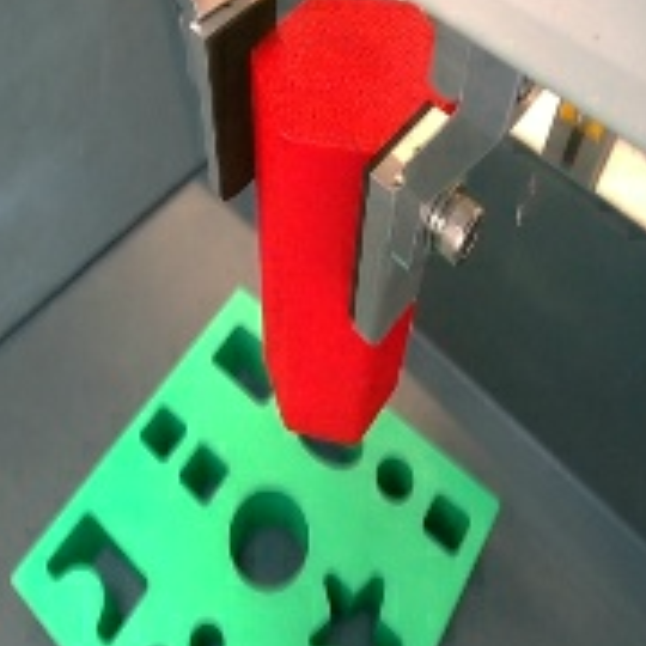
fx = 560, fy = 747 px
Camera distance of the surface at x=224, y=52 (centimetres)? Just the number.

13.4

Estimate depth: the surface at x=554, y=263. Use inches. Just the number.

15.5

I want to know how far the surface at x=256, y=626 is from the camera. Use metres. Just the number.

0.333

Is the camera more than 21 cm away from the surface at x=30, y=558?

Yes.

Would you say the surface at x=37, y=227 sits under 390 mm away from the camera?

No.

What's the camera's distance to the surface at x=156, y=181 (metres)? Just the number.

0.553

